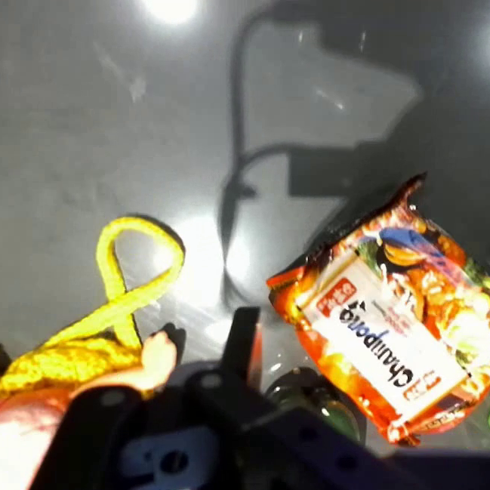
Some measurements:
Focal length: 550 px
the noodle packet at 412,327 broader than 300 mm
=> No.
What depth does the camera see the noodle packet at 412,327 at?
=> Looks like 37.7 cm.
